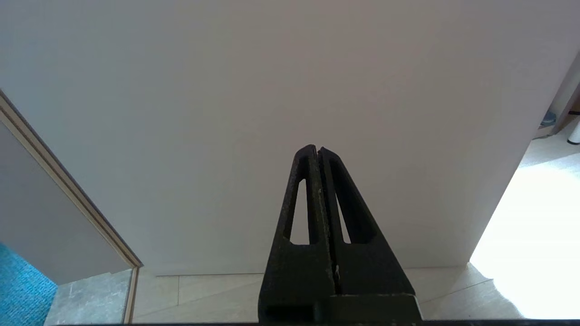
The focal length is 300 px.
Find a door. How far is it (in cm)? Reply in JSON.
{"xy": [272, 90], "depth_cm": 49.9}
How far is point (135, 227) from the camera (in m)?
0.757
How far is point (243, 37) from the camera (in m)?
0.442
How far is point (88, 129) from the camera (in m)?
0.558
